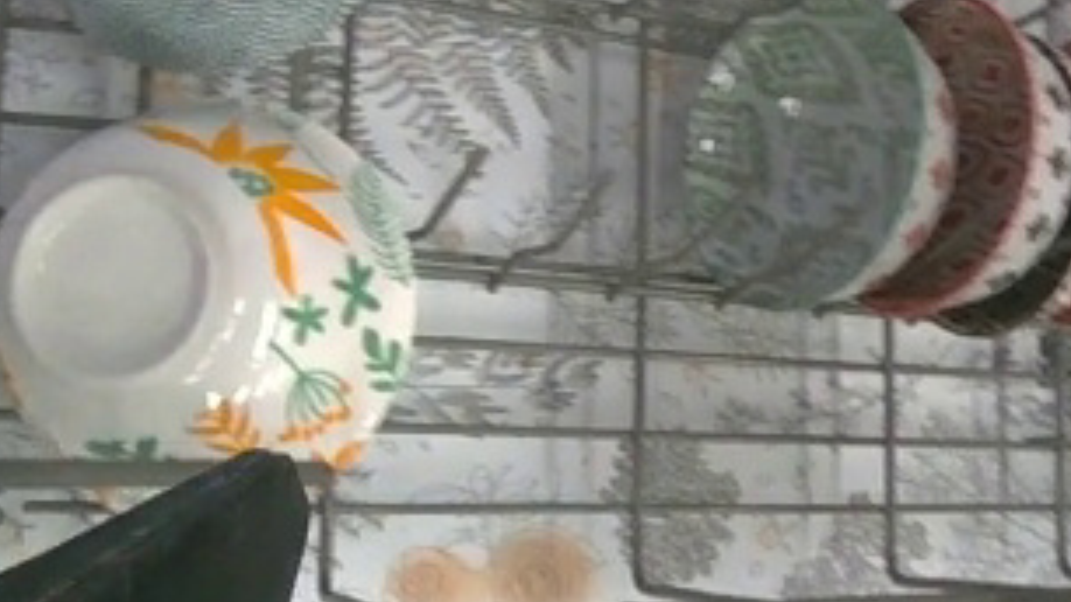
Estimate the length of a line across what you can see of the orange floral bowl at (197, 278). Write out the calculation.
Real span ≈ 9.2 cm
Opposite edges: (195, 455), (207, 105)
Span in pixels = √((207 − 195)² + (455 − 105)²) = 350 px
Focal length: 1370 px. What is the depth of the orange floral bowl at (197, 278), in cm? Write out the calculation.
Distance = focal length × real span / span in pixels = 1370 × 9.2 / 350 = 36.0 cm
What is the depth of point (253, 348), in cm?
33.8
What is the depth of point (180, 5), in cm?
36.5
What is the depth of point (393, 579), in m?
0.469
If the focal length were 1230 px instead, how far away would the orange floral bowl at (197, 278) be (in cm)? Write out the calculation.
Distance = focal length × real span / span in pixels = 1230 × 9.2 / 350 = 32.3 cm
